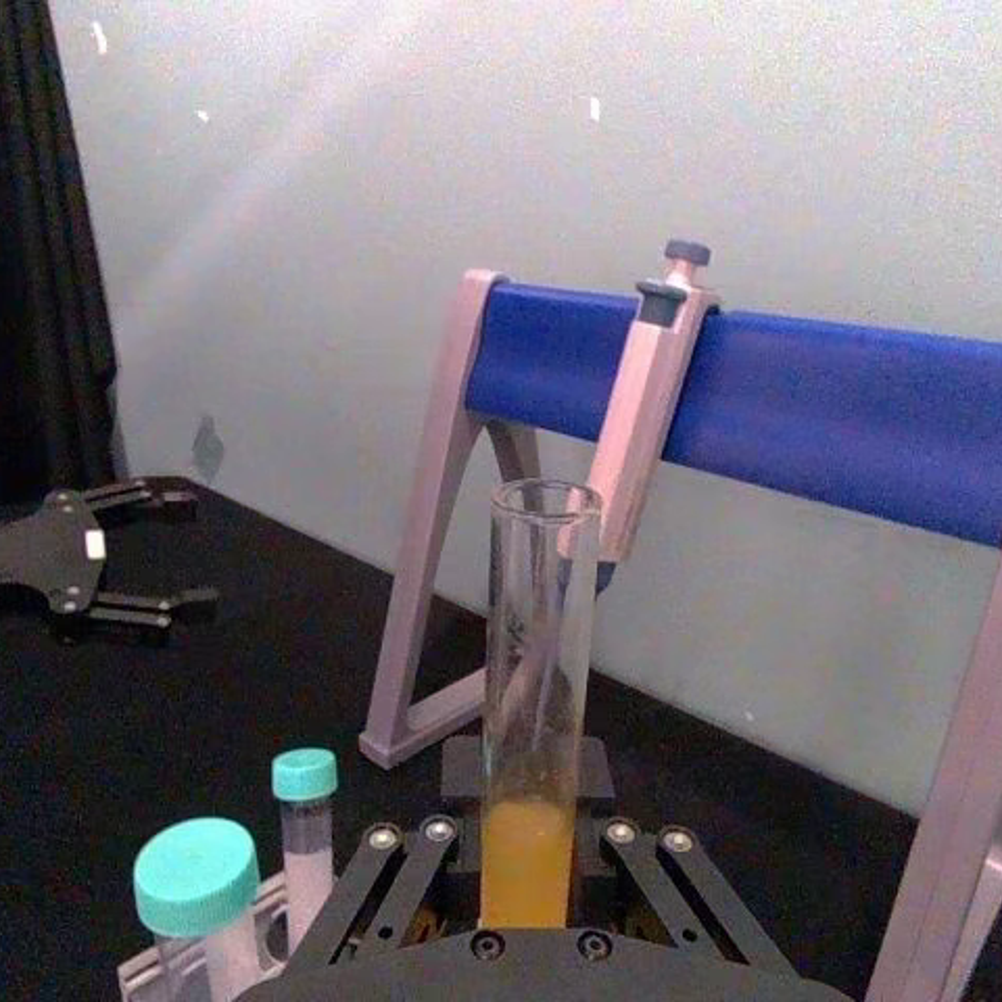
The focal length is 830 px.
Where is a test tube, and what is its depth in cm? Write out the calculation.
Position in the image: (539, 777)
Edge pixels: (484, 701), (584, 706)
Size in the image = √((584 − 484)² + (706 − 701)²) = 100 px
True size ≈ 1.6 cm
Depth = focal length × true size / size in the image = 830 × 1.6 / 100 = 13.3 cm
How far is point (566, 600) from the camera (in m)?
0.120
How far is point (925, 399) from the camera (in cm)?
28.8
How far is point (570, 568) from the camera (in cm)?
11.8
